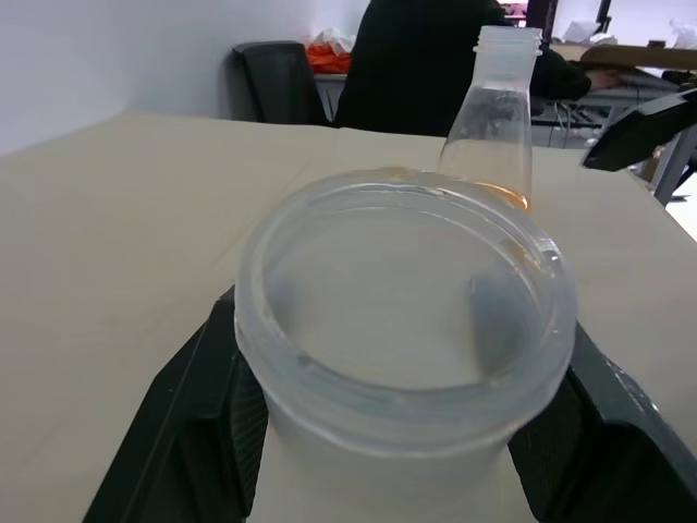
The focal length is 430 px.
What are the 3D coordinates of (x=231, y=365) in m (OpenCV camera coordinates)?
(-0.018, 0.015, 0.064)

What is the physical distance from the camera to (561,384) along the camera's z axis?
0.216ft

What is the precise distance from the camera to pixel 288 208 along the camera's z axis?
0.08m

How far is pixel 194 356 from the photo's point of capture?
0.218 feet

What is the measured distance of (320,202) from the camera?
82 millimetres

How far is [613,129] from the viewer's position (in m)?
0.20

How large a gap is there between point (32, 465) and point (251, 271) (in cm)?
20.4

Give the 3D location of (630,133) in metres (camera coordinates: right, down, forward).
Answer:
(0.132, -0.061, 0.198)

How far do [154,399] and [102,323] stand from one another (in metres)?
0.26

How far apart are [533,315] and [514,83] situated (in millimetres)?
224

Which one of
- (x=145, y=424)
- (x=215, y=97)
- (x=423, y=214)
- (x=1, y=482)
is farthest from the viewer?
(x=215, y=97)

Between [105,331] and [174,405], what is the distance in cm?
25.1

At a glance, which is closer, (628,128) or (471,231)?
(471,231)

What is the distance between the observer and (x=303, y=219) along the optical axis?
8.0 centimetres

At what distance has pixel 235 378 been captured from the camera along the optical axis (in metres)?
0.06

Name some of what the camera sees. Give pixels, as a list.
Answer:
- funnel (406, 286)

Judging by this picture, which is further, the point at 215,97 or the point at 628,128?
the point at 215,97

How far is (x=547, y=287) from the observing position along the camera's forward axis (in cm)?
6.9
